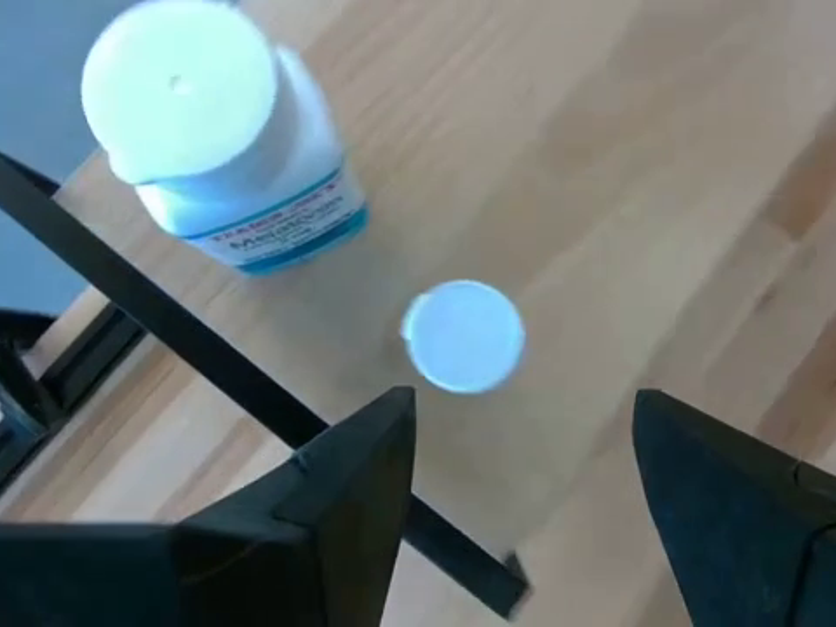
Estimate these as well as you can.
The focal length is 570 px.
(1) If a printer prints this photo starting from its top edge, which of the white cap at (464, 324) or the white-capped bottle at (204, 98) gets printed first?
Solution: the white-capped bottle
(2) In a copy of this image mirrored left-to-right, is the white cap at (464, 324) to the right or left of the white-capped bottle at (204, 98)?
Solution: left
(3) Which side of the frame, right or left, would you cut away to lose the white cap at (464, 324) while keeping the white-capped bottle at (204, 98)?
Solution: right
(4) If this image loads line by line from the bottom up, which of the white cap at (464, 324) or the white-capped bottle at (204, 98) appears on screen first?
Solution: the white cap
